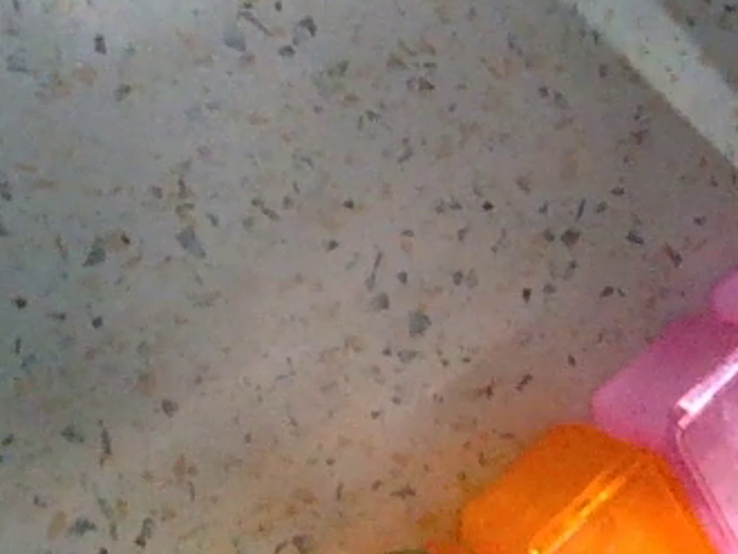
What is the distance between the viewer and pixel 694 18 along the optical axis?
5.61 inches

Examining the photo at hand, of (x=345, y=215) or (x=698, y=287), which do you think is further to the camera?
(x=698, y=287)

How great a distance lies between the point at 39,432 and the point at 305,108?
5.5cm

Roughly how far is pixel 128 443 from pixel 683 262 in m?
0.094

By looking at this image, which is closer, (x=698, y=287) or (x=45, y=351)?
(x=45, y=351)

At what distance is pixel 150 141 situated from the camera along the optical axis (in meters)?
0.115

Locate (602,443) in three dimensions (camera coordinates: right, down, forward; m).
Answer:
(0.035, 0.025, 0.129)

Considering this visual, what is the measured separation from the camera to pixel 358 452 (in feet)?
0.425

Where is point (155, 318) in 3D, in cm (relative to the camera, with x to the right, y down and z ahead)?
(-2.8, 0.6, 11.7)

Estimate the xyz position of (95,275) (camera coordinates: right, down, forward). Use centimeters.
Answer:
(-3.5, 0.0, 11.4)

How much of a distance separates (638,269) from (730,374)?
2.6cm

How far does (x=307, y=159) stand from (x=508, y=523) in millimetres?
60

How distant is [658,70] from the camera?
141 millimetres

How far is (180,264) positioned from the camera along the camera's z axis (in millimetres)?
118

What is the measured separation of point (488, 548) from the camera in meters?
0.125

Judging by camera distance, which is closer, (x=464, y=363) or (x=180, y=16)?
(x=180, y=16)

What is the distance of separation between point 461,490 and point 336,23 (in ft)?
0.239

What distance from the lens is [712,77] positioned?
0.145 meters

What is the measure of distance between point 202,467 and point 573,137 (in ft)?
0.247

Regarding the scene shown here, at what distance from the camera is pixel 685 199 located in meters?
0.146

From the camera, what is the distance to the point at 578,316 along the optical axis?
0.461 feet
